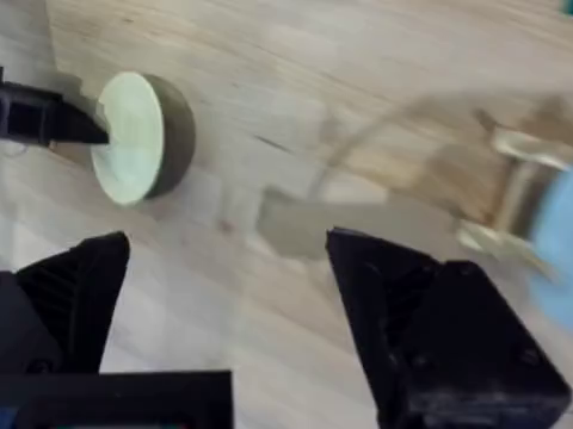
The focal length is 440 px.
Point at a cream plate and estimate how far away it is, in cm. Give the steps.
Location: (130, 136)
Edge pixels: (109, 135), (193, 148)
Size in pixels = √((193 - 109)² + (148 - 135)²) = 85 px
Physical size ≈ 8.0 cm
Distance from the camera = focal length × physical size / size in pixels = 440 × 8.0 / 85 = 41.4 cm
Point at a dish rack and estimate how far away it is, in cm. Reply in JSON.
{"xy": [518, 179], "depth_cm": 30.2}
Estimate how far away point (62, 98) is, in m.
0.426
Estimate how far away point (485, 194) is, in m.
0.318
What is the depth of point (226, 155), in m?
0.384
